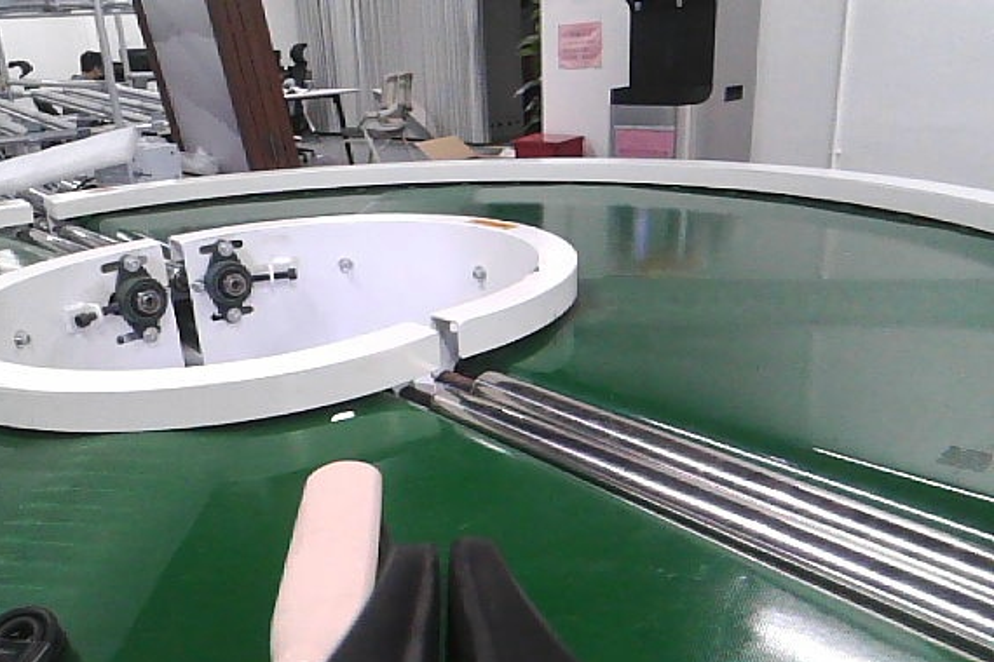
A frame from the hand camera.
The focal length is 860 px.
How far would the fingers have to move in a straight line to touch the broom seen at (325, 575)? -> 226 mm
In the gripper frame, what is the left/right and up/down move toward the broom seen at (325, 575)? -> left: 42 mm; down: 119 mm
